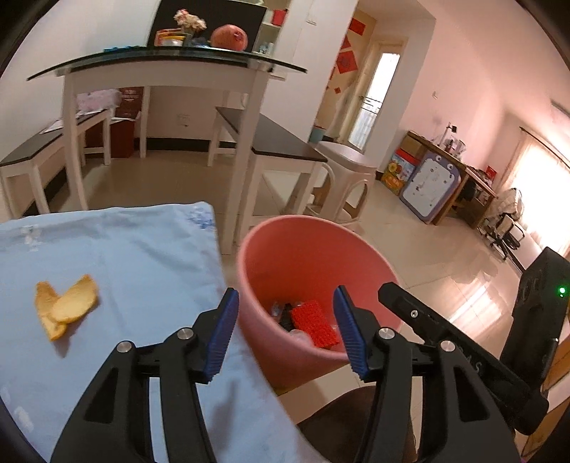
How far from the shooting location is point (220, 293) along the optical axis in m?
0.22

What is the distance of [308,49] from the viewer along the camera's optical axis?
130.7 centimetres

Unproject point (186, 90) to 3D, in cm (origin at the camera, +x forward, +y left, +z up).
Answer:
(128.6, 76.5, 110.6)

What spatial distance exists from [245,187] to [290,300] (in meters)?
0.51

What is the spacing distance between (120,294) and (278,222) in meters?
0.22

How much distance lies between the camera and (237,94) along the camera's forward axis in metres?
1.37

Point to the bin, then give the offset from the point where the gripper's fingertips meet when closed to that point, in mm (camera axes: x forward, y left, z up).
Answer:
(314, 249), offset (224, -46, 10)

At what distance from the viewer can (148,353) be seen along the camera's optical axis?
0.213 feet

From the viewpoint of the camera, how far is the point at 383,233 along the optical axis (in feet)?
4.92

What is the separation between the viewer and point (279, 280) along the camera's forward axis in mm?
380

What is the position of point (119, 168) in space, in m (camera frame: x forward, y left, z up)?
(1.171, 1.188, 0.470)

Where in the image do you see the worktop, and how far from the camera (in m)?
[142,256], 0.225 m

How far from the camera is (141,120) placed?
3.885 ft

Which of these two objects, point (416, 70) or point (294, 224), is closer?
point (294, 224)

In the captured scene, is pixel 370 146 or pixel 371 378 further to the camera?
pixel 370 146

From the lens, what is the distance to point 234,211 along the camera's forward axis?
2.539 ft

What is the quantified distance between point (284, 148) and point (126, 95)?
1.31 meters

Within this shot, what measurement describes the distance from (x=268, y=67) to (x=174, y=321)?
544 mm

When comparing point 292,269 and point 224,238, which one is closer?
point 292,269
